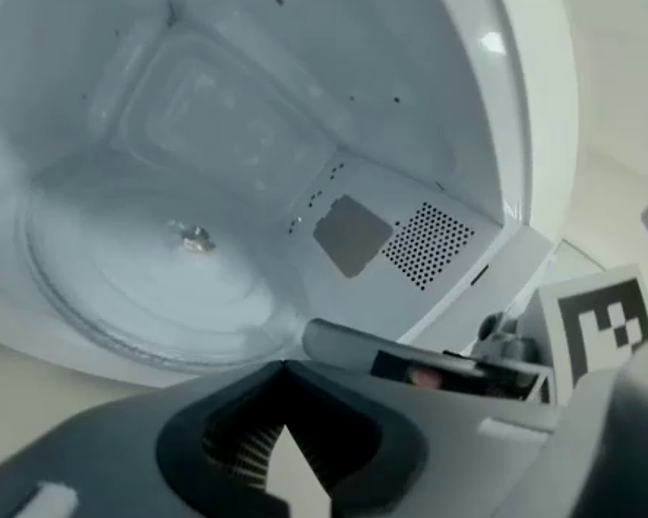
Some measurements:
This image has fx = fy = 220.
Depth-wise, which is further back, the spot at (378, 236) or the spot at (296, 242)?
spot at (296, 242)
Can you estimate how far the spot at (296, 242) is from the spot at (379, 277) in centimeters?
13.6
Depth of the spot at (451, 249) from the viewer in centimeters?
18.1
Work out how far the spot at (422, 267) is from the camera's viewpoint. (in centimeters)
18.9
